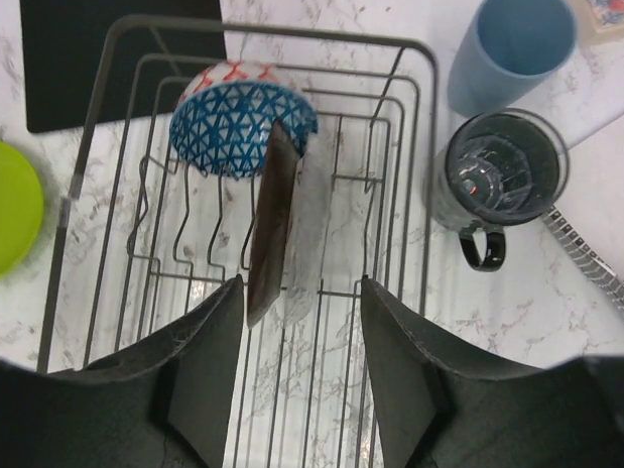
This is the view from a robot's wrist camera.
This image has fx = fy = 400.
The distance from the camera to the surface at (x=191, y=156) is 31.8 centimeters.
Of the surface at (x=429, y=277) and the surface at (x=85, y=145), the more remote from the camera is the surface at (x=429, y=277).
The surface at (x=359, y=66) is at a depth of 40.4 centimeters.
